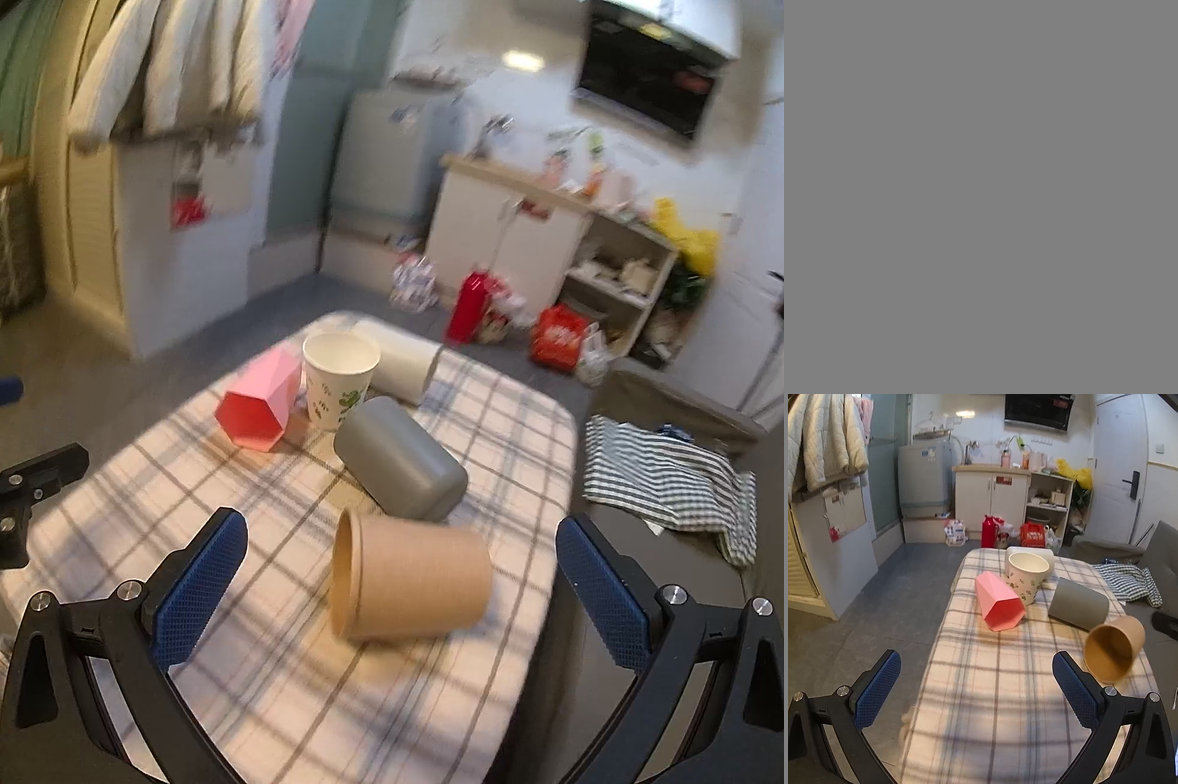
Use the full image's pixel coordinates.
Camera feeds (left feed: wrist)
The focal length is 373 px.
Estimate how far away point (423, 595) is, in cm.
18.6
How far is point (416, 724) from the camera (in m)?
0.174
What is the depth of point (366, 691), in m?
0.188
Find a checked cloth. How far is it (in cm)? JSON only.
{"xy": [668, 477], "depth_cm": 67.7}
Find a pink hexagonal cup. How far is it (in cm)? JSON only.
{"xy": [258, 402], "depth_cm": 29.3}
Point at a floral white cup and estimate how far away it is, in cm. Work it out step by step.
Position in the image: (339, 380)
Edge pixels: (305, 383), (372, 376)
Span in pixels = sqrt((372 - 305)^2 + (383 - 376)^2) = 67 px
Real span ≈ 6.2 cm
Distance from the camera = focal length * real span / span in pixels = 373 * 6.2 / 67 = 34.5 cm
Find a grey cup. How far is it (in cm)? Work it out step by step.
Position in the image: (401, 459)
Edge pixels: (346, 412), (448, 514)
Span in pixels = sqrt((448 - 346)^2 + (514 - 412)^2) = 144 px
Real span ≈ 11.4 cm
Distance from the camera = focal length * real span / span in pixels = 373 * 11.4 / 144 = 29.5 cm
